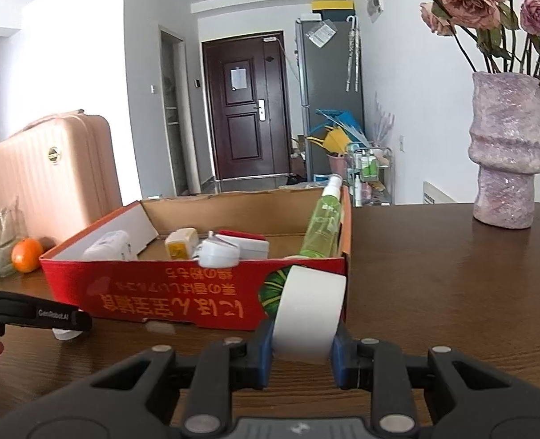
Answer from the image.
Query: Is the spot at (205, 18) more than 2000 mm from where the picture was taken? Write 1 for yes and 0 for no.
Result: 1
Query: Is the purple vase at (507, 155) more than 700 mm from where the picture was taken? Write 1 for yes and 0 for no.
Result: 0
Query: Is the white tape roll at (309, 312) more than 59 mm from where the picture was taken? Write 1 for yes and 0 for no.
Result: 1
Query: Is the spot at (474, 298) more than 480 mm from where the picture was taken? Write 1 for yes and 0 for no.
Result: 0
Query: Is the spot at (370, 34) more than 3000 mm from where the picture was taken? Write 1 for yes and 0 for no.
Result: 0
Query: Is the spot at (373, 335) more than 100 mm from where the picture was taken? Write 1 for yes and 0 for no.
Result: 1
